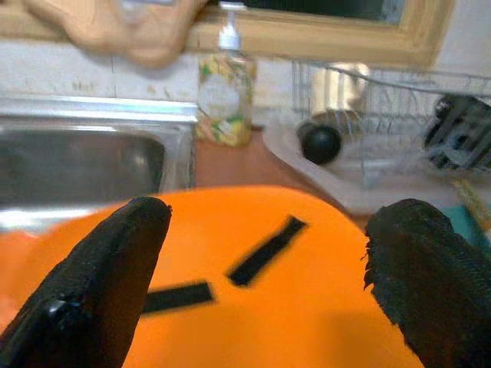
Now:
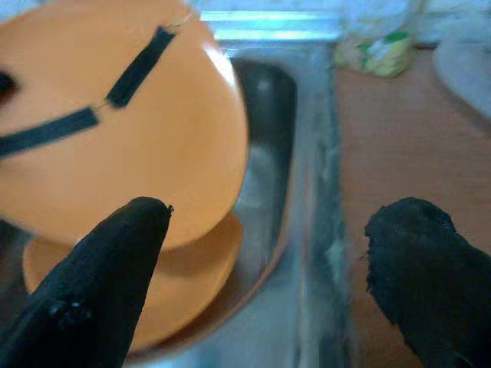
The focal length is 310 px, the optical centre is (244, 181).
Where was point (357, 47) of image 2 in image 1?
[212, 126]
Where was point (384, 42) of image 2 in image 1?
[229, 123]
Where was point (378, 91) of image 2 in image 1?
[227, 156]
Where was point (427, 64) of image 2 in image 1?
[259, 139]
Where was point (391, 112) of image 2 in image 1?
[236, 168]
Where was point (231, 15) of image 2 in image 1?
[110, 99]
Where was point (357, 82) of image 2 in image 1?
[213, 150]
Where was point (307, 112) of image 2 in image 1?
[173, 169]
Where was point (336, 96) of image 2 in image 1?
[197, 159]
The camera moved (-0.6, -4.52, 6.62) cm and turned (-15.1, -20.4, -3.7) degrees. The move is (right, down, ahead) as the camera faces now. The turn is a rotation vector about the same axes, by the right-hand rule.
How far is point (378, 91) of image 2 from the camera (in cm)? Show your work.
In image 1: (227, 156)
Lens distortion: small
With the camera's turn undone = (227, 156) rotated by (15.1, 20.4, 3.7) degrees = (348, 68)
Shift in x = 348 - 378 = -30 px
Pixels from centre = 348 - 244 = 104 px
Depth = (focal length · move right - pixels from centre · move ahead) / shift = (310 · (-0.6) - 104 · 6.62) / (-30) = (-186 - 688.48) / (-30) = -874.48 / (-30) = 29.1 cm
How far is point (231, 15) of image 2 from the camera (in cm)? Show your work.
In image 1: (110, 99)
Lens distortion: small
With the camera's turn undone = (110, 99) rotated by (15.1, 20.4, 3.7) degrees = (229, 8)
Shift in y = 8 - 15 = -7 px, too small to triangulate
Depth ≈ 42.3 cm
